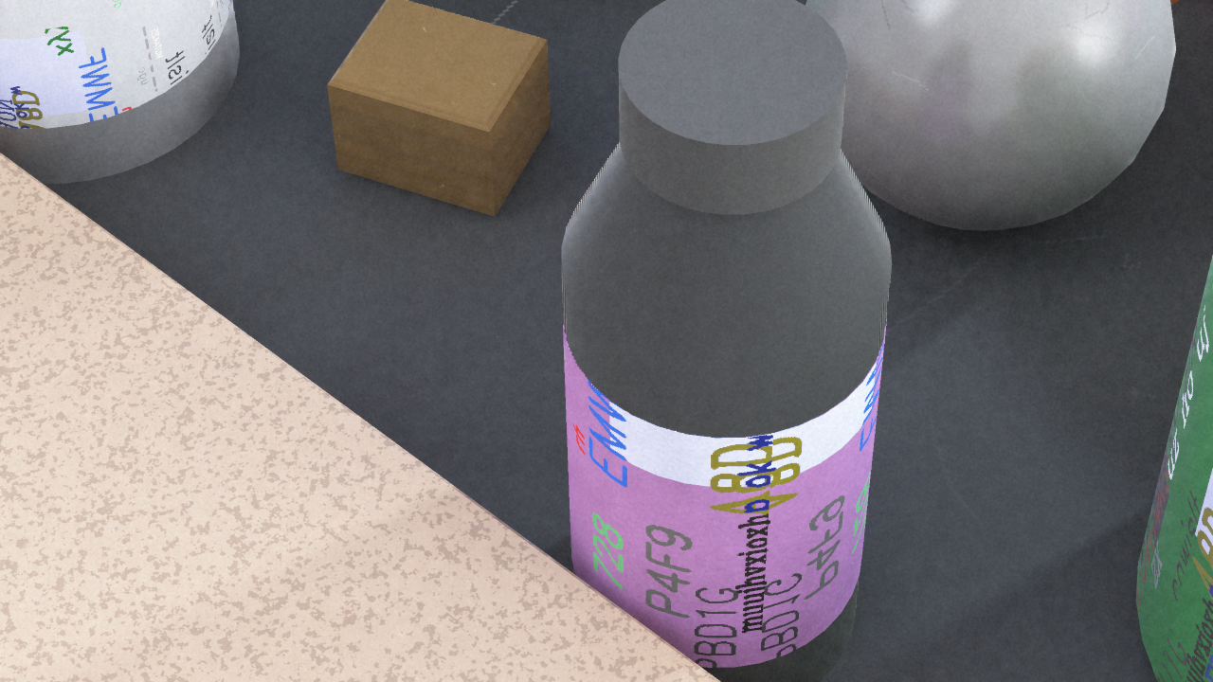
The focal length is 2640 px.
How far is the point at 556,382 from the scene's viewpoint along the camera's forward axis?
1.543 ft

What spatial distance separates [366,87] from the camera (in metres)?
0.48

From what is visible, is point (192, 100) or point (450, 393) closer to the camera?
point (450, 393)

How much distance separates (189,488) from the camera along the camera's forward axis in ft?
1.38

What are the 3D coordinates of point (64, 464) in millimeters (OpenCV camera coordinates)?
(-87, 20, 425)

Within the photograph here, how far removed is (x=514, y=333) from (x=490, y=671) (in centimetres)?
9.5

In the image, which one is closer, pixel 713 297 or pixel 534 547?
pixel 713 297

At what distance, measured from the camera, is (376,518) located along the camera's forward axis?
417mm

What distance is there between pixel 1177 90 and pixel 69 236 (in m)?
0.21

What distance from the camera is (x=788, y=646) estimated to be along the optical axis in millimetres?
413

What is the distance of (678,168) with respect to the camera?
343mm

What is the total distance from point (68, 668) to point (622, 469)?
90mm

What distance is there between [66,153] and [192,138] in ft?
0.08

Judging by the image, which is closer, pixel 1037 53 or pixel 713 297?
pixel 713 297

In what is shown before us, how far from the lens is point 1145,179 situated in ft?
1.64

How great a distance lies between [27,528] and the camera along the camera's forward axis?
1.366 feet

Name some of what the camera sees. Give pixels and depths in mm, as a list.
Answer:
- bottle (726, 343): 357 mm

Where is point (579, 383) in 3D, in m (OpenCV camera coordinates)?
(-0.004, 0.006, 0.380)
